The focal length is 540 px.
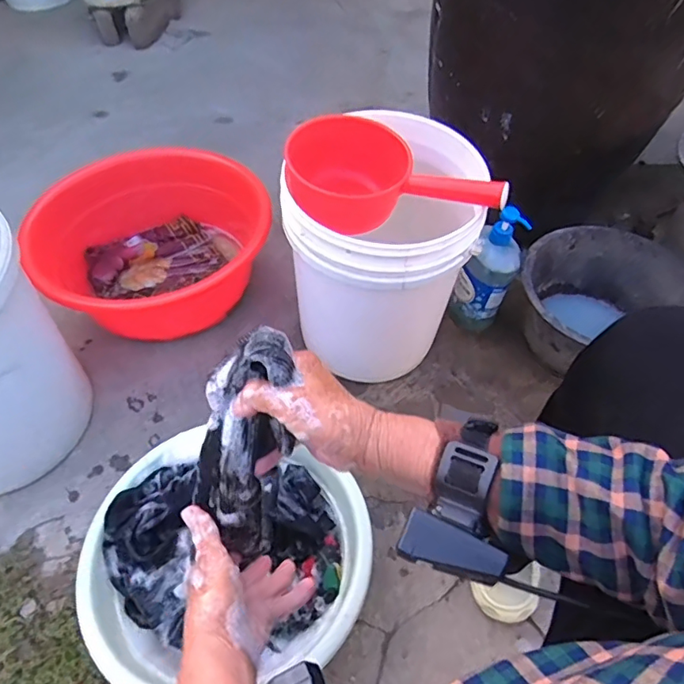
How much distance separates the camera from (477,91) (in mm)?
924

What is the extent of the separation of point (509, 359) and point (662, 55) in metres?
0.537

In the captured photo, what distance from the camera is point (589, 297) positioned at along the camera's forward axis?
1080mm

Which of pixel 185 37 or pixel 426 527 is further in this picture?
pixel 185 37

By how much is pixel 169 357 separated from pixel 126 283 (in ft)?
0.635

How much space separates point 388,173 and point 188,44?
1317mm

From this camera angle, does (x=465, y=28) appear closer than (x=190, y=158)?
Yes

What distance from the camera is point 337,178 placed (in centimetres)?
81.5

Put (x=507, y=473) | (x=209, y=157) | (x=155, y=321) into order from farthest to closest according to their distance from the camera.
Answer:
(x=209, y=157)
(x=155, y=321)
(x=507, y=473)

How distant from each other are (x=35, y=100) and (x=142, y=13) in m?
0.456

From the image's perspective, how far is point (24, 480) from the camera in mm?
848

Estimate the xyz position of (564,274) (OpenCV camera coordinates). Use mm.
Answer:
(450, -137, 1082)

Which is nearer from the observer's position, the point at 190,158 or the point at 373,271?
the point at 373,271

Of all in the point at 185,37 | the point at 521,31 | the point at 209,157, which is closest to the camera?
the point at 521,31

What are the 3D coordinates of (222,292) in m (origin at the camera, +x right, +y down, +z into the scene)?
(-0.221, -0.092, 0.996)

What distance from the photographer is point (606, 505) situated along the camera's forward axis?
319 mm

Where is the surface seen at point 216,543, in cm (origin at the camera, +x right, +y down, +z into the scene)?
(-10.1, 16.2, 43.0)

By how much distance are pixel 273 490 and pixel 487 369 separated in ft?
1.558

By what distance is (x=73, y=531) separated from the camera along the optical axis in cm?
82.3

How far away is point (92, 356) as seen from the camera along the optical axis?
1.002m

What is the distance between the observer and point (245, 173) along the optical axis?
1.030 meters

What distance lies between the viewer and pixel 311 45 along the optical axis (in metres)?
1.749

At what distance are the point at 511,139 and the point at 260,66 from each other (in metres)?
1.061
